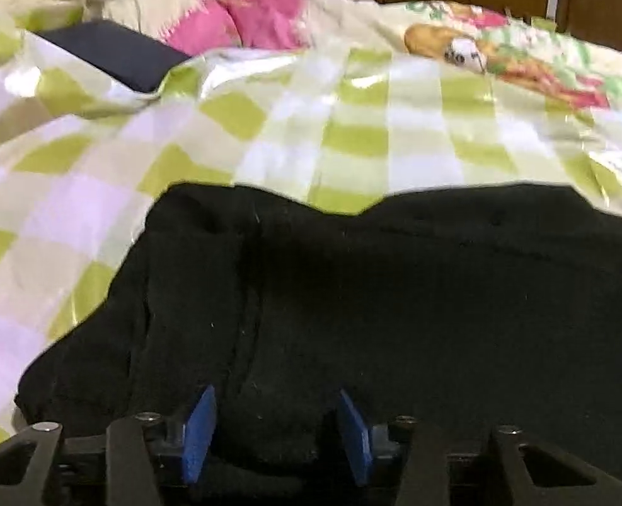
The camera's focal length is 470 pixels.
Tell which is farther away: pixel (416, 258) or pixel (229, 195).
pixel (229, 195)

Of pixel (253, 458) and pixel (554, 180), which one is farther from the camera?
pixel (554, 180)

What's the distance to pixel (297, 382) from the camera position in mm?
159 millimetres

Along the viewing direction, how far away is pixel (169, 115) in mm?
357 millimetres

